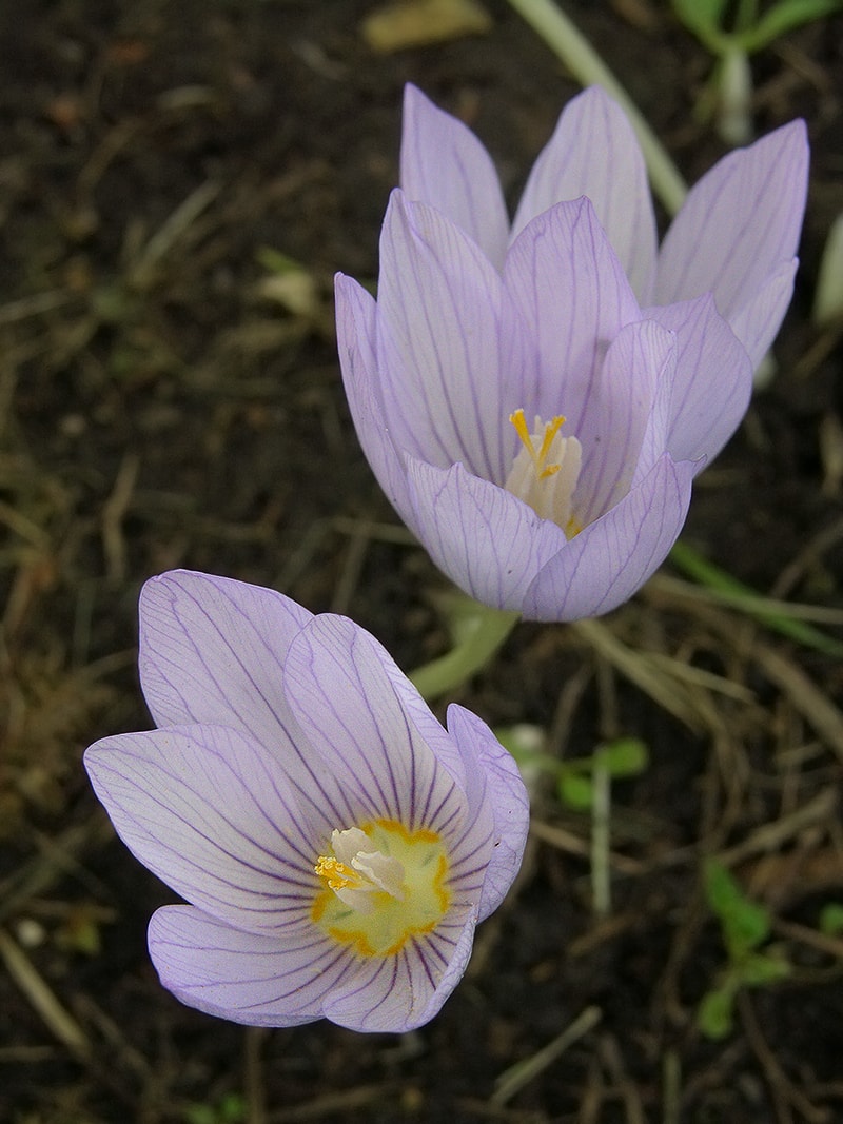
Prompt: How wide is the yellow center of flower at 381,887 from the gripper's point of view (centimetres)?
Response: 1.3

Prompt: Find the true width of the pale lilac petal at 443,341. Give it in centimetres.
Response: 1.5

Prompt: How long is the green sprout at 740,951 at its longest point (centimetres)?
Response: 1.9

